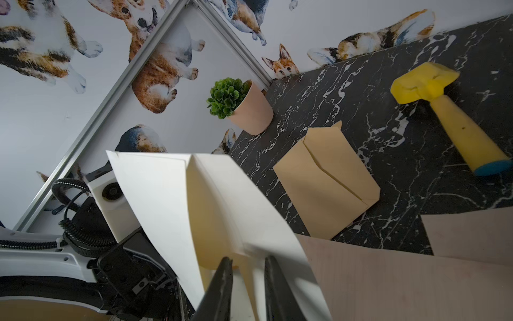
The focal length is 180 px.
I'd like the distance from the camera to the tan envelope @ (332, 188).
Close to 30.7 centimeters.
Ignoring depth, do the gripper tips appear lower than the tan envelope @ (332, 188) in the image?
Yes.
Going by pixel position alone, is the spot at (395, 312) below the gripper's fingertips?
Yes.
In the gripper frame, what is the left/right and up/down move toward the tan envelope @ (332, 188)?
The gripper should go 14.0 centimeters right and 8.7 centimeters down.
